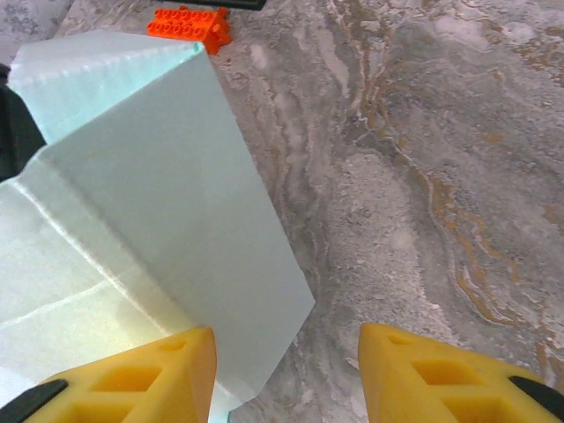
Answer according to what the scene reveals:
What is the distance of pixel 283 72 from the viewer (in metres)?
0.277

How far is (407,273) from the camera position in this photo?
19.1cm

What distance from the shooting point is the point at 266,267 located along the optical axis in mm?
114

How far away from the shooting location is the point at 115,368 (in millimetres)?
70

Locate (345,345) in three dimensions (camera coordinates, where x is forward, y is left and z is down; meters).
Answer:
(0.197, -0.036, 0.077)

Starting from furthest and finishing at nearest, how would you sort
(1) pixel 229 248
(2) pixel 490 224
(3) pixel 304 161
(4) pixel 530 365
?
(3) pixel 304 161, (2) pixel 490 224, (4) pixel 530 365, (1) pixel 229 248

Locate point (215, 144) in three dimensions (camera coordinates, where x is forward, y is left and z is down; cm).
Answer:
(9.1, 1.8, -1.8)

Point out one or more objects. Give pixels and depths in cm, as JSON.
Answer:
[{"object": "orange brick", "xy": [187, 23], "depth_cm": 32.7}]

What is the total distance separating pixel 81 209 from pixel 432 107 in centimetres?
20.2

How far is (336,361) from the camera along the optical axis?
197 millimetres

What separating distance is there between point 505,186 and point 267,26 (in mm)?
233

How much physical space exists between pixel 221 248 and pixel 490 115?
0.575ft

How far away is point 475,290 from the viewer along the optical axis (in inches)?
6.81

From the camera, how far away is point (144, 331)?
0.092m

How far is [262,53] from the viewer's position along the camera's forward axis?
0.968 ft

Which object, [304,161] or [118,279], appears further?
[304,161]

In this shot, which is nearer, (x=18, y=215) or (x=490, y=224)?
(x=18, y=215)

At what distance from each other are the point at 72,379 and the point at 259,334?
0.063m
